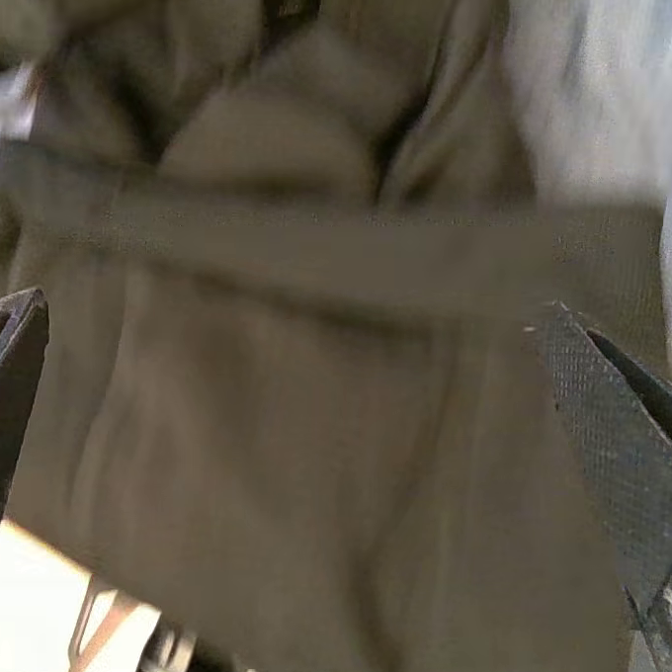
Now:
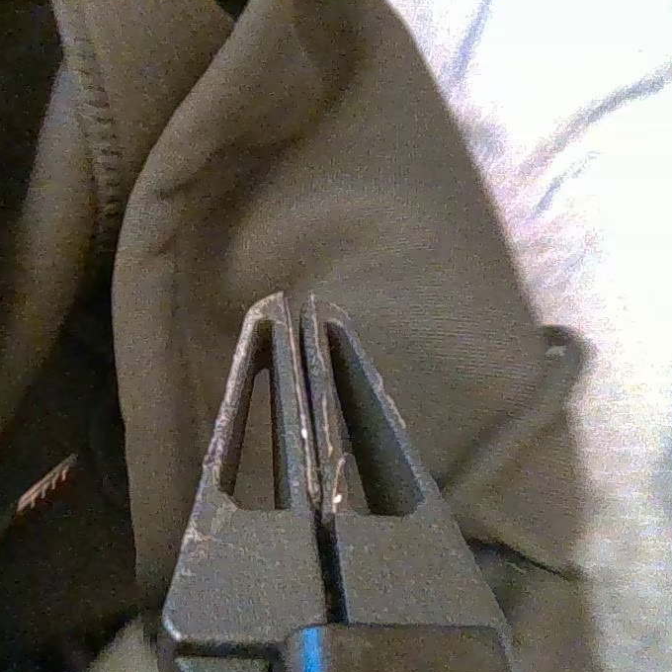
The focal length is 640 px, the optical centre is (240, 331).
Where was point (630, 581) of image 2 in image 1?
[543, 159]
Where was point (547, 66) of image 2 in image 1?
out of view
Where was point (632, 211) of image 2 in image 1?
out of view
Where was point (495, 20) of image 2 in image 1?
out of view
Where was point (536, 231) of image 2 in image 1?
out of view
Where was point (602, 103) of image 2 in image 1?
out of view
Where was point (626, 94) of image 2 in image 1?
out of view
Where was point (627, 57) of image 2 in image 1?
out of view
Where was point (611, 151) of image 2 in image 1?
out of view
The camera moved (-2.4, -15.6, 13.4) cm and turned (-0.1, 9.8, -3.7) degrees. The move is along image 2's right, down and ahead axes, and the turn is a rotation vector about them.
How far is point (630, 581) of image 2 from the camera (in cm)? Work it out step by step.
In image 1: (543, 159)
Lens distortion: small
Corrected for the turn = (543, 159) rotated by (0.1, -9.8, 3.7) degrees = (428, 184)
Parallax in y = 184 - 581 = -397 px
Pixels from centre = 184 - 331 = -147 px
Depth = (focal length * move down - pixels from centre * move ahead) / parallax = (640 * (-15.6) - (-147) * 13.4) / (-397) = (-9984 - (-1969.8)) / (-397) = -8014.2 / (-397) = 20.2 cm
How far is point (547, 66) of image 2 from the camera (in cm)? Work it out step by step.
In image 1: out of view, so can't triangulate
Depth by eye ~ 22.7 cm
